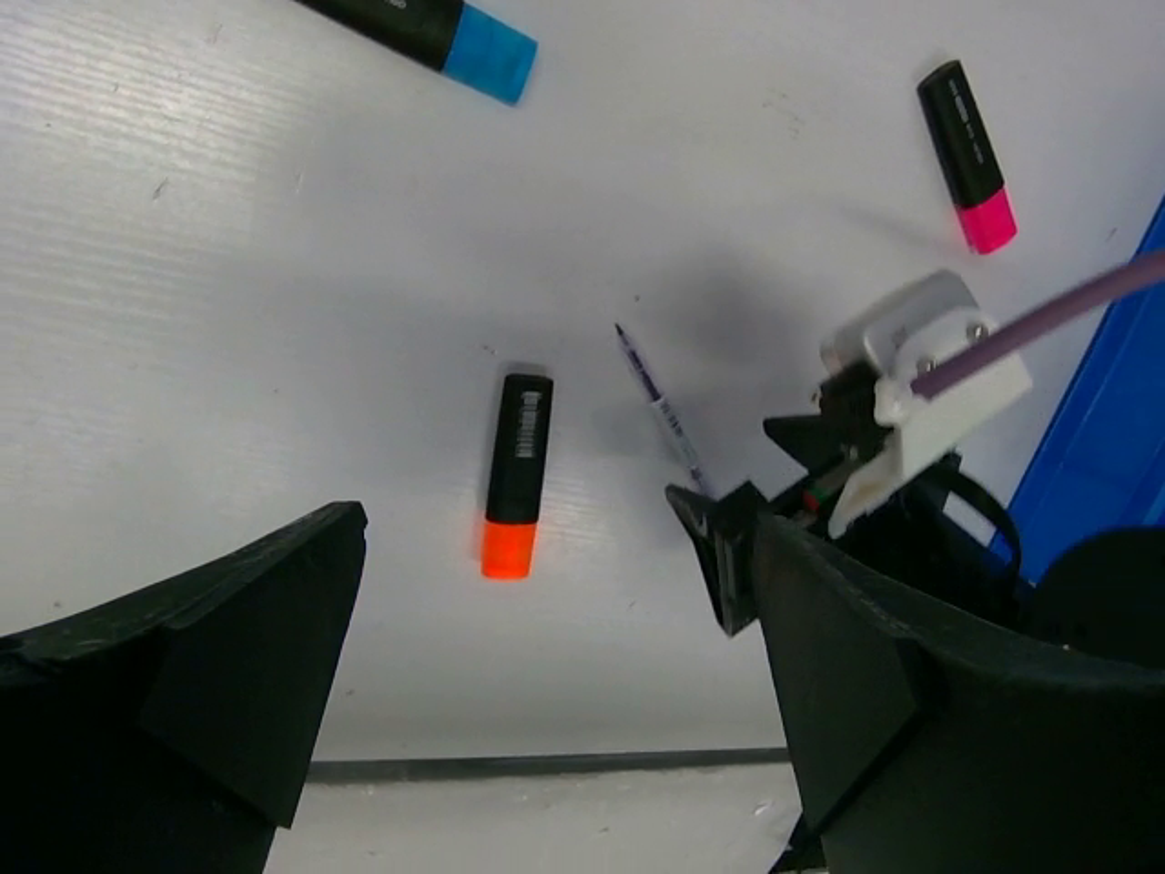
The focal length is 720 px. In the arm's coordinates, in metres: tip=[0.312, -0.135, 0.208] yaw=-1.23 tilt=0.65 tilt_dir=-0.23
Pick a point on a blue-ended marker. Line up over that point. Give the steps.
Blue-ended marker: at (450, 37)
Where the gripper would land: (406, 343)
Offset right in the picture ≈ 0.023 m
Offset up in the picture ≈ 0.120 m
Picture right, in the arm's axes = (cos(yaw), sin(yaw)) = (cos(-1.23), sin(-1.23)) = (0.334, -0.942)
Picture up, in the arm's axes = (-sin(yaw), cos(yaw)) = (0.942, 0.334)
Move = offset right * picture right + offset up * picture up = 0.023 * (0.334, -0.942) + 0.120 * (0.942, 0.334) = (0.121, 0.018) m
New position = tip + move = (0.312, -0.135) + (0.121, 0.018) = (0.433, -0.117) m
Distance to move = sqrt(0.121^2 + 0.018^2) = 0.122 m
Already lined up (within 0.02 m)? 0.122 >= 0.02, so no
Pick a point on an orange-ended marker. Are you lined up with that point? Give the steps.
Orange-ended marker: at (523, 419)
Where the gripper would land: (406, 343)
Offset right in the picture ≈ 0.050 m
Offset up in the picture ≈ -0.038 m
Picture right, in the arm's axes = (cos(yaw), sin(yaw)) = (cos(-1.23), sin(-1.23)) = (0.334, -0.942)
Picture up, in the arm's axes = (-sin(yaw), cos(yaw)) = (0.942, 0.334)
Move = offset right * picture right + offset up * picture up = 0.050 * (0.334, -0.942) + (-0.038) * (0.942, 0.334) = (-0.019, -0.060) m
New position = tip + move = (0.312, -0.135) + (-0.019, -0.060) = (0.293, -0.195) m
Distance to move = sqrt((-0.019)^2 + (-0.060)^2) = 0.063 m
Lined up (within 0.02 m)? 0.063 >= 0.02, so no
